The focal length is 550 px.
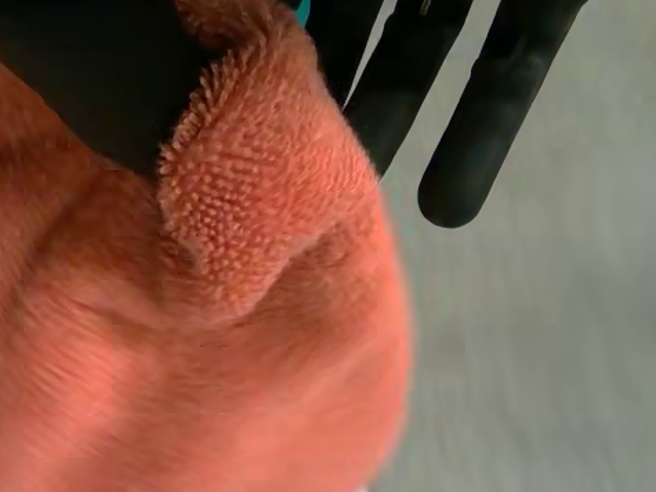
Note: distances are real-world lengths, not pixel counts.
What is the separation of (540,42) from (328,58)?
4.9cm

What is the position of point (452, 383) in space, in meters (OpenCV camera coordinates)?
(0.138, 0.154, 0.635)

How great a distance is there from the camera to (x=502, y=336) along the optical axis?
0.635 m

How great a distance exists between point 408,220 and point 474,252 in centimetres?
9.5

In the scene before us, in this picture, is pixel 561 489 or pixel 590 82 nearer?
pixel 561 489

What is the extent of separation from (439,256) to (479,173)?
58.2cm

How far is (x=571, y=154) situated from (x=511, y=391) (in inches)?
11.59

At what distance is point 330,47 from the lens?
5.26 inches

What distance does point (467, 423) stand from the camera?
24.22 inches

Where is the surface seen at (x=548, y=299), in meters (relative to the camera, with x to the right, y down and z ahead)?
(0.245, 0.058, 0.632)

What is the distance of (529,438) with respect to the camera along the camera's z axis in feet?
1.936

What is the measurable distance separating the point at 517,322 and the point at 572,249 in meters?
0.105

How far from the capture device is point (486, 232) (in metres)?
0.682

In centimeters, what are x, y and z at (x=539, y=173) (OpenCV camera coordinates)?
(25.9, -9.0, 68.5)

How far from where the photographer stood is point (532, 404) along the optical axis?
60.0cm

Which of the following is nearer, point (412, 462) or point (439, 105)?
point (412, 462)

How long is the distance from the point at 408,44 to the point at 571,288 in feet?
1.855

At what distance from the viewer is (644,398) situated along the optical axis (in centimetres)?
56.8

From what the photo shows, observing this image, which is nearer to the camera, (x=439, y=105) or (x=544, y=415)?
(x=544, y=415)

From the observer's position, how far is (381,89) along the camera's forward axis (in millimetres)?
131

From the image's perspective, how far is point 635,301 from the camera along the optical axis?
0.601 meters
